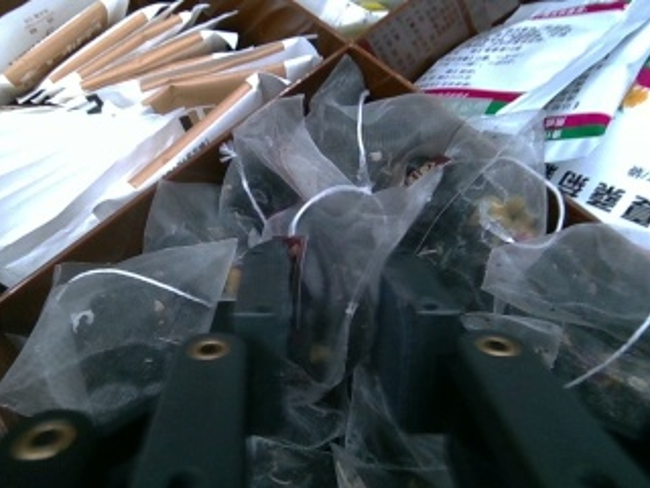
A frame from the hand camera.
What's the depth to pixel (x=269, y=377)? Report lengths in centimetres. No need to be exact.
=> 7
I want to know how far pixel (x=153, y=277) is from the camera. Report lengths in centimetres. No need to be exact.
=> 10
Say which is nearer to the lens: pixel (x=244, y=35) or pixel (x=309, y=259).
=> pixel (x=309, y=259)
